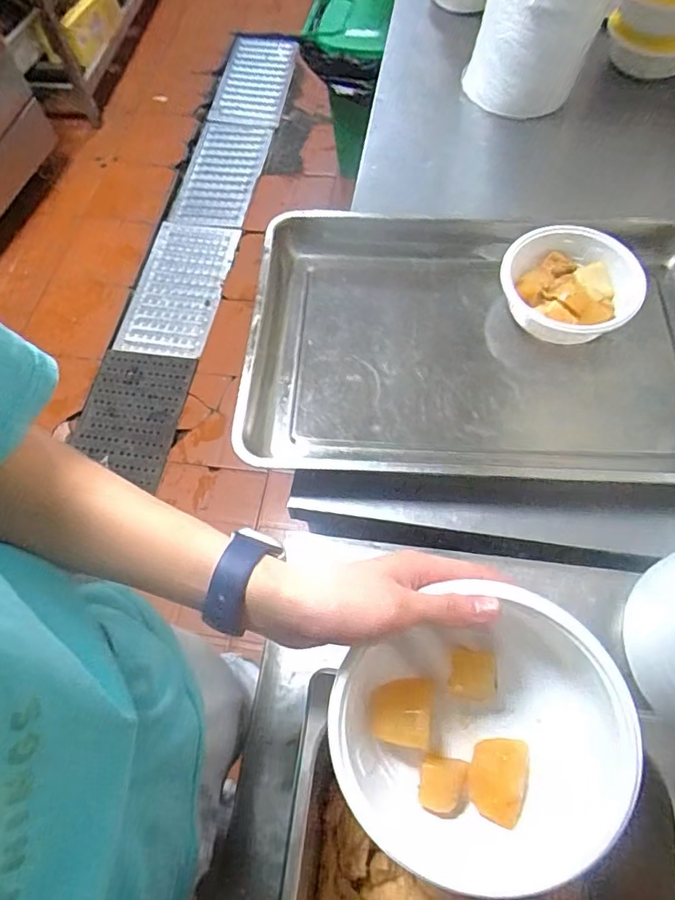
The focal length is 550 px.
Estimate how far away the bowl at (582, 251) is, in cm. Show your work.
Endpoints: (500, 285), (647, 285)
True size ~ 18.7 cm
Size in the image = 647 - 500 = 147 px
Distance = focal length * true size / size in the image = 550 * 18.7 / 147 = 70.0 cm
